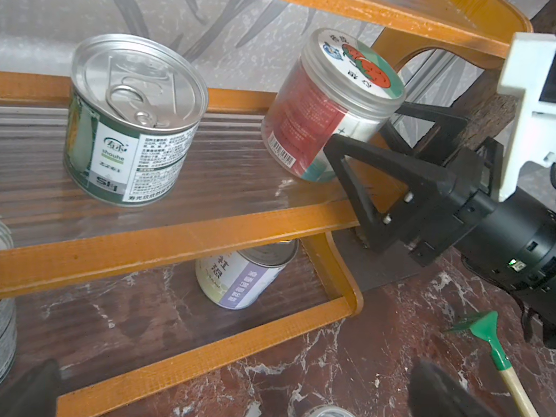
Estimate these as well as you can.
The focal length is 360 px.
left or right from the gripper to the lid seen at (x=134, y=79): Left.
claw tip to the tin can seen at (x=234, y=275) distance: 225 mm.
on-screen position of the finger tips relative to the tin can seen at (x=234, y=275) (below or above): Below.
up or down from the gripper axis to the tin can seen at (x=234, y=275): Down.
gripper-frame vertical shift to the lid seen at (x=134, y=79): 44 mm up.
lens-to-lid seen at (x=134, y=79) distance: 198 mm.
